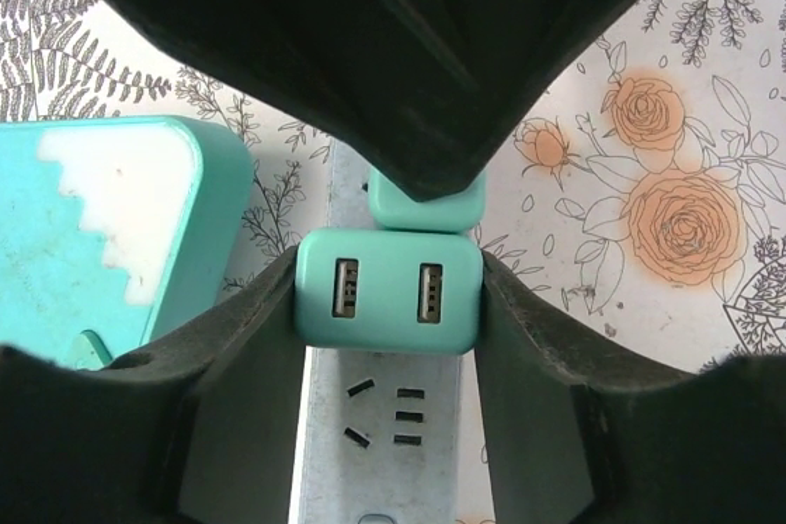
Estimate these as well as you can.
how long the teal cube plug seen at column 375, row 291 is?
~1.5 inches
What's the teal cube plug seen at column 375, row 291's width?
~1.0 inches
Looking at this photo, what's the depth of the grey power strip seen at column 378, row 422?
~6.1 inches
